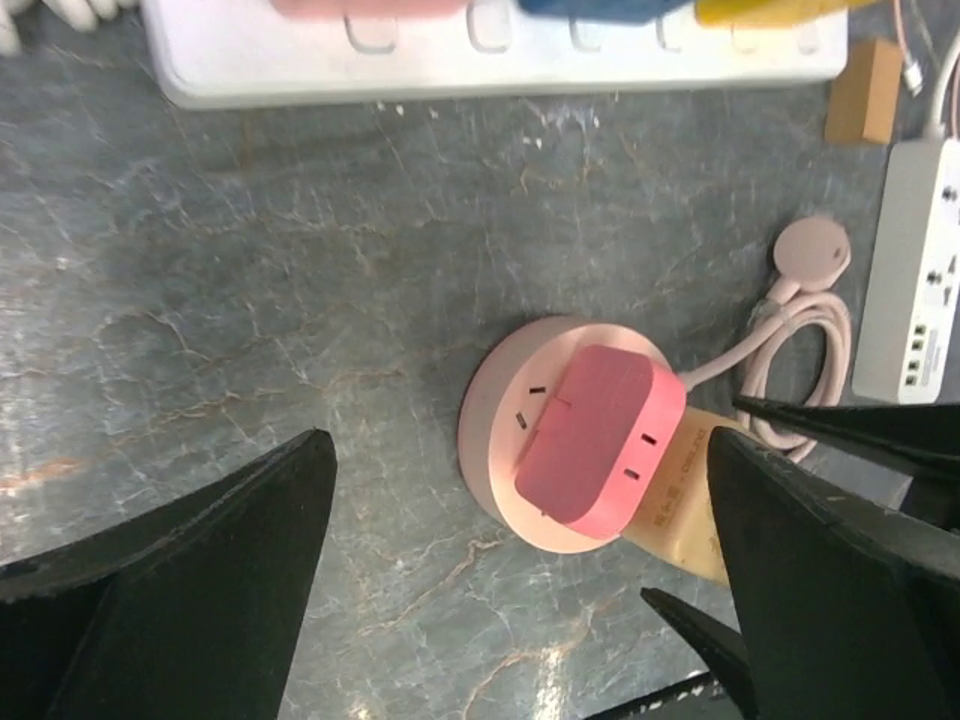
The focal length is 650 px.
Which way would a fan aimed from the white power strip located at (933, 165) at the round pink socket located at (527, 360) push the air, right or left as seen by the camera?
left

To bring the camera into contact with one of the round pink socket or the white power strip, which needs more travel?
the white power strip

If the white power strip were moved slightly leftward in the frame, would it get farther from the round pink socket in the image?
no

